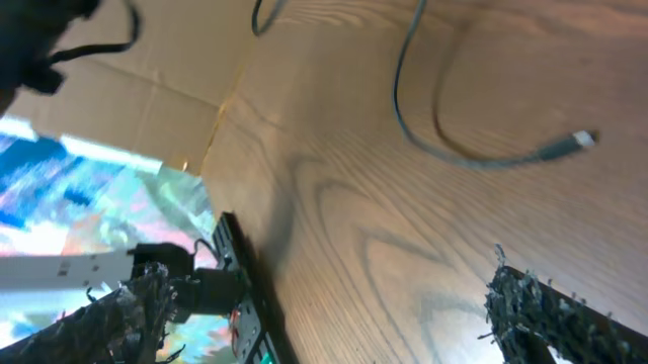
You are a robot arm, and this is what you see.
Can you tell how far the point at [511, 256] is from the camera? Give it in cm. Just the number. 21.4
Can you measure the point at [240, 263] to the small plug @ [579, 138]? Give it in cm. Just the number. 43.3
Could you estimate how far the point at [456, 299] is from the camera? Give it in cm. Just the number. 23.7
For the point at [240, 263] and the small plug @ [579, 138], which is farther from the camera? point at [240, 263]
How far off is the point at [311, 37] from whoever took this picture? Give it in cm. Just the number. 56.7
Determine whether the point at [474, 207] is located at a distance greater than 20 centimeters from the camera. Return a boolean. true
